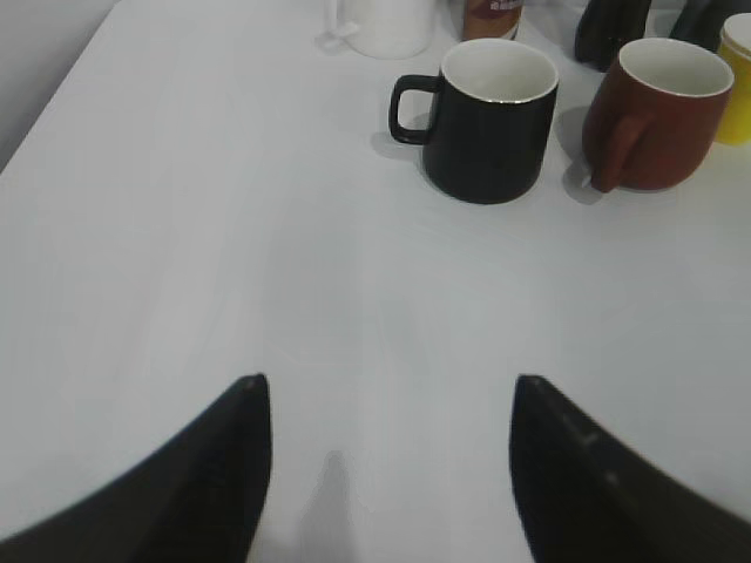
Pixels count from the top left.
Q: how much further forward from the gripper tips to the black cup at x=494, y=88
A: 357 mm
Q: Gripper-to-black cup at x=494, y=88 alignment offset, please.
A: right 86 mm and up 38 mm
